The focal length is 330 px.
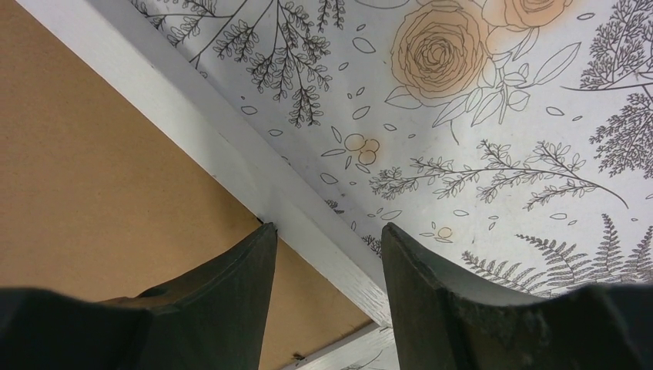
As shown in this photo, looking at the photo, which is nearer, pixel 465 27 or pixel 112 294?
pixel 465 27

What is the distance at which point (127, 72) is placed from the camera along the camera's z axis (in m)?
0.115

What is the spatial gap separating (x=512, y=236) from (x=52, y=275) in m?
0.245

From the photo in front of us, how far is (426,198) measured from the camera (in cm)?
16.9

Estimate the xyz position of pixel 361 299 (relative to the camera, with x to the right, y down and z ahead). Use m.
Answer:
(0.016, 0.056, 0.169)

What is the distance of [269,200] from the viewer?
5.62 inches

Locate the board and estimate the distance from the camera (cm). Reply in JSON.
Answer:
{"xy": [100, 193], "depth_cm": 15.0}

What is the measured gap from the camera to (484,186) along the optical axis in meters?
0.164

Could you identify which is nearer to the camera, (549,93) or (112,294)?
(549,93)

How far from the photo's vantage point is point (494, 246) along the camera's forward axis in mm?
183

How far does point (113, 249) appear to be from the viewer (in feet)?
0.539

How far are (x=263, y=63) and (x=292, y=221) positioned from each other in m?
0.068

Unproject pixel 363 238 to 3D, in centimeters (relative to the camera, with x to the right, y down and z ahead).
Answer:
(1.8, 2.7, 18.2)

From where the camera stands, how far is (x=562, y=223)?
0.174 metres

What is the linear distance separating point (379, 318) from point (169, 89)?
14.6 centimetres

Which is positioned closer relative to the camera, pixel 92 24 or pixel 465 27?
pixel 92 24

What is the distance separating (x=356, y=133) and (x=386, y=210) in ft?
0.148

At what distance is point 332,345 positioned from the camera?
0.196m
